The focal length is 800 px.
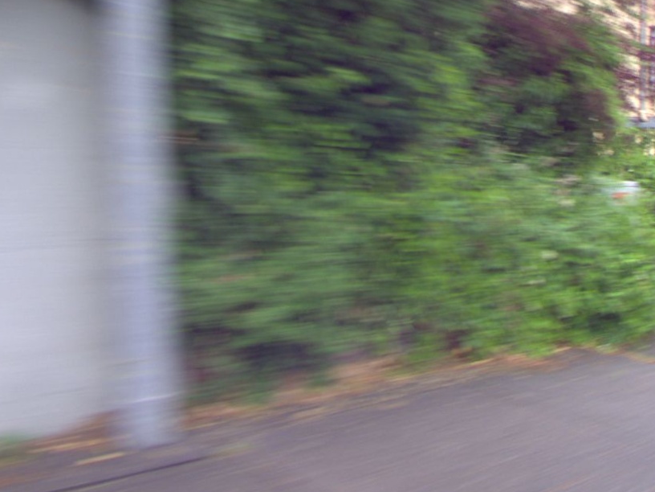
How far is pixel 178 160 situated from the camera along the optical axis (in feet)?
14.1

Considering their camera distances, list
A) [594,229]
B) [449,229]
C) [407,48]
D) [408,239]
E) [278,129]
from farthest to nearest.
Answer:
[594,229] → [449,229] → [408,239] → [407,48] → [278,129]

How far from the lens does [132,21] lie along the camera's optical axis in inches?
141

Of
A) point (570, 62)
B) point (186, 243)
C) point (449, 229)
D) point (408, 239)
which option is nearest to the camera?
point (186, 243)

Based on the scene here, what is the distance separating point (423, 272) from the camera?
541 centimetres

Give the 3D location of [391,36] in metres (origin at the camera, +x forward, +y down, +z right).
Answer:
(4.94, -1.27, 0.40)

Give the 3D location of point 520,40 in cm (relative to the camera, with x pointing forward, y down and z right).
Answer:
(766, -194, 189)

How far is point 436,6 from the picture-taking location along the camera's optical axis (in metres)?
5.05

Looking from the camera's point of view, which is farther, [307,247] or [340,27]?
[340,27]

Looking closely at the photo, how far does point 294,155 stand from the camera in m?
4.67

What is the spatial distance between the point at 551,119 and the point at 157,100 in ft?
18.6

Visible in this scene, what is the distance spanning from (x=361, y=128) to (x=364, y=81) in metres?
0.29

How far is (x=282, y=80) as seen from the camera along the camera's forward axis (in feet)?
15.3

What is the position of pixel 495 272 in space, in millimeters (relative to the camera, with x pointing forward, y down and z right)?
(6152, 190, 1292)

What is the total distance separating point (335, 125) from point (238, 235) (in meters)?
0.89

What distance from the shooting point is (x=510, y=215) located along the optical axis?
6.57 m

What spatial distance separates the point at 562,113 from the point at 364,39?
13.8 feet

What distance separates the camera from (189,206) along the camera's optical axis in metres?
4.28

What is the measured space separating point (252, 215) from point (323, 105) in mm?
1018

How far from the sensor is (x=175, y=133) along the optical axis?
4.23m

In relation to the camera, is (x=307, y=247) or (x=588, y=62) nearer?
(x=307, y=247)

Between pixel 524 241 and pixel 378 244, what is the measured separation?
6.98 ft

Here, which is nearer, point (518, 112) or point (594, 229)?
point (594, 229)
